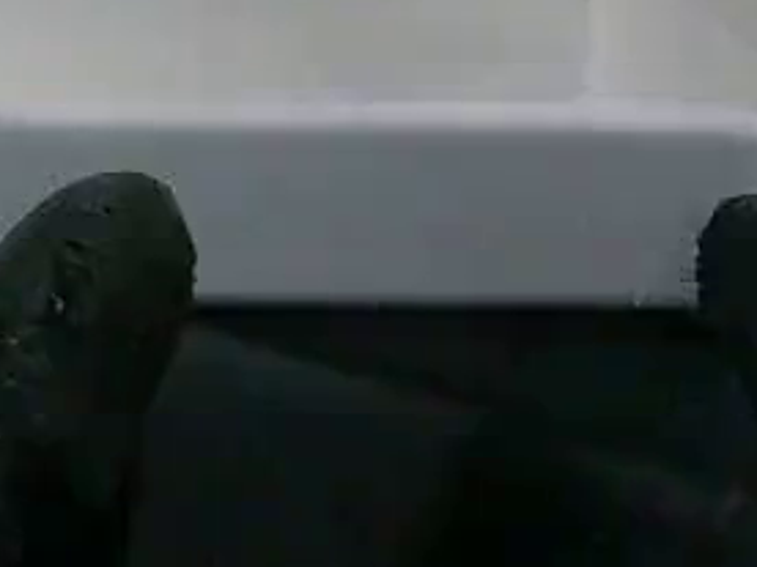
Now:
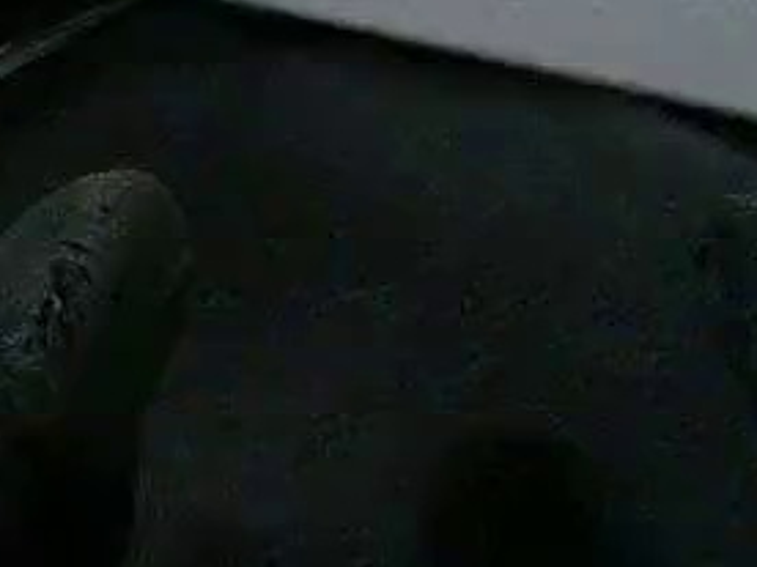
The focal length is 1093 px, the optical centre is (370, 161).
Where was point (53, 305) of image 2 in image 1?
on the gripper
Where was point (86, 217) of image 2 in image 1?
on the gripper
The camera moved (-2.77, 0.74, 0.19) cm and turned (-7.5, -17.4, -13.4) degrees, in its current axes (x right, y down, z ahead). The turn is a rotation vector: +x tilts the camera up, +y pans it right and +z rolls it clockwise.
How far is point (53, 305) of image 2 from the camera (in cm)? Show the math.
In image 1: it moves with the camera, so can't triangulate
Estimated depth ≈ 8.0 cm
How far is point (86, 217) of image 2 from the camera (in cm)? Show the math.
In image 1: it moves with the camera, so can't triangulate
Estimated depth ≈ 9.4 cm
